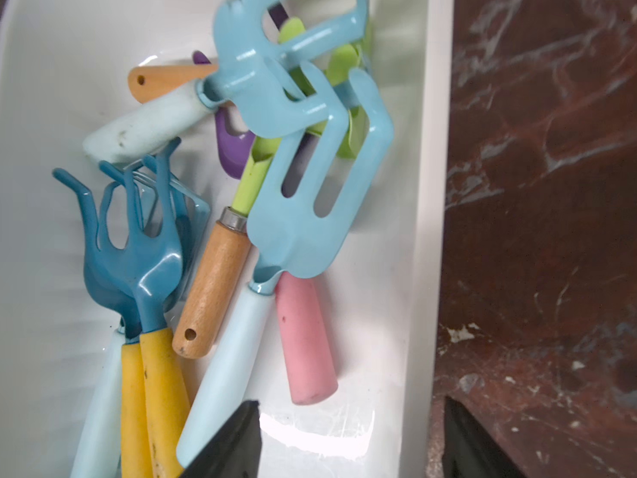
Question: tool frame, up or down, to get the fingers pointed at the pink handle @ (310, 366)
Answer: Down.

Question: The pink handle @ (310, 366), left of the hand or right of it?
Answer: Left.

